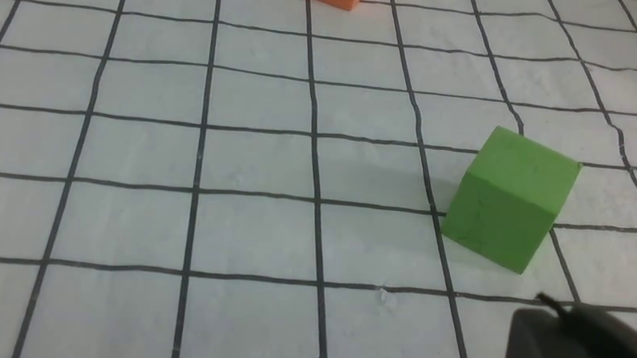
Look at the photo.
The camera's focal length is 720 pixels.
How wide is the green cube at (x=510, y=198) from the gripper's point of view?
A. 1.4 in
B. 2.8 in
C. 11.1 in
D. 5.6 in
A. 1.4 in
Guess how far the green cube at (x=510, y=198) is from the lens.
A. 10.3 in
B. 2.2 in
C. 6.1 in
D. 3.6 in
A. 10.3 in
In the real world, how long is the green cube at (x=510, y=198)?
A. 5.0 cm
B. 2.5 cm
A. 5.0 cm
